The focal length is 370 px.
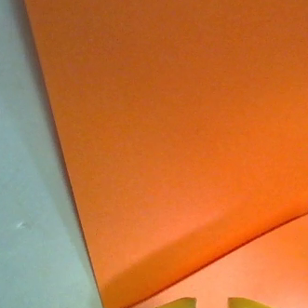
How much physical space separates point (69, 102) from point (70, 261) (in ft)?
0.116

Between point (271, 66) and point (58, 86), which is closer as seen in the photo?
point (58, 86)

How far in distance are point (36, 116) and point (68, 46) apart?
0.048ft

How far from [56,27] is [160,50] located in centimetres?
2.4

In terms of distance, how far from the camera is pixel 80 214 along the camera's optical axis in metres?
0.083

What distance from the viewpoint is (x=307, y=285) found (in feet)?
0.501

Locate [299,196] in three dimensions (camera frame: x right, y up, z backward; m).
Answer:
(0.056, -0.016, -0.133)

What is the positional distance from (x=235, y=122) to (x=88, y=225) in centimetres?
5.0

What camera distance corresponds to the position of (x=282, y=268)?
13.7 cm

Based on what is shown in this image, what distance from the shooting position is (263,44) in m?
0.105

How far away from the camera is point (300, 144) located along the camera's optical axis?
0.415 ft

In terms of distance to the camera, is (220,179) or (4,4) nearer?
(4,4)

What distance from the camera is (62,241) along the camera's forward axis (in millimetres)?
83

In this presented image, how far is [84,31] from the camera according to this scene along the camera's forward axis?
0.076 meters

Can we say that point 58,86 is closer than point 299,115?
Yes

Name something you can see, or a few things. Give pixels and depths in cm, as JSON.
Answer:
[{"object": "paper", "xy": [197, 115], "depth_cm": 9.7}]

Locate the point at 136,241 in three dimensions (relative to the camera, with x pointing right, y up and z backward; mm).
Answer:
(-4, -22, -94)

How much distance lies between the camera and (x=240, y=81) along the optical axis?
0.102 meters
